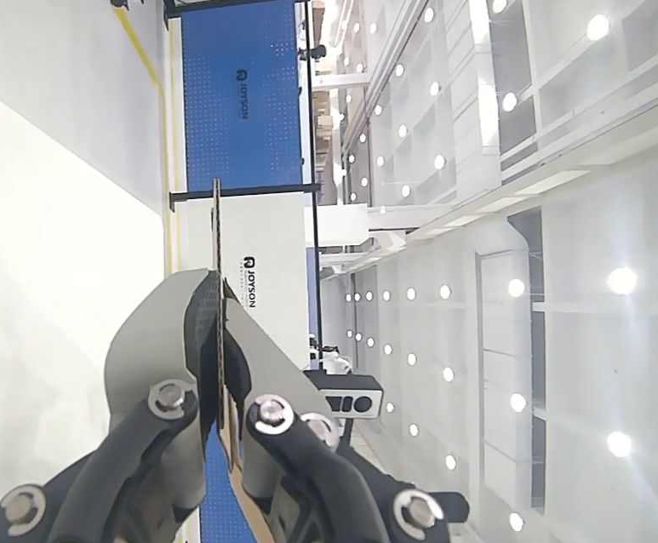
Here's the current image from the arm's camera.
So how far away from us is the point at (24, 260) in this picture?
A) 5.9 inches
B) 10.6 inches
B) 10.6 inches
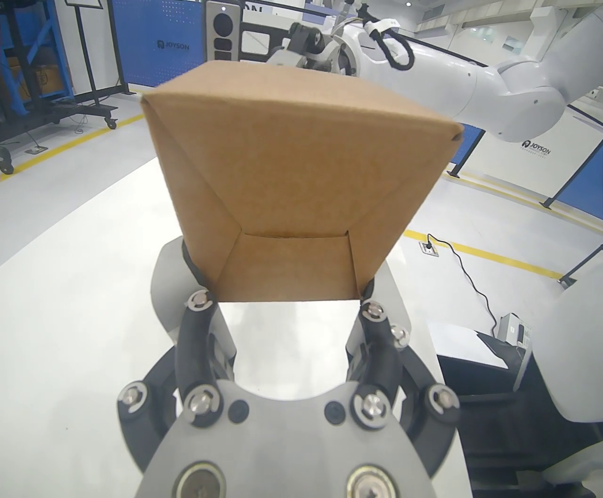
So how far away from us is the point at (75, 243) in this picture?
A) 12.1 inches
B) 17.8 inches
A) 12.1 inches
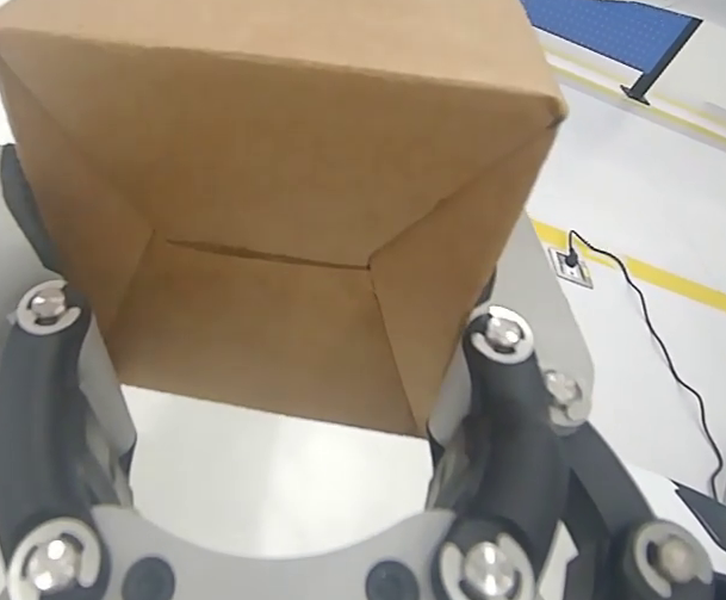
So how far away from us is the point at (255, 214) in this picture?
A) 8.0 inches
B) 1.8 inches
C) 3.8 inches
C) 3.8 inches
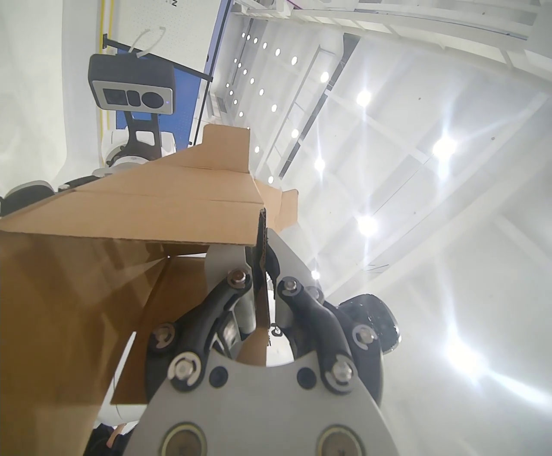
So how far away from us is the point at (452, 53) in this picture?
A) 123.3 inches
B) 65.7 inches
A) 123.3 inches
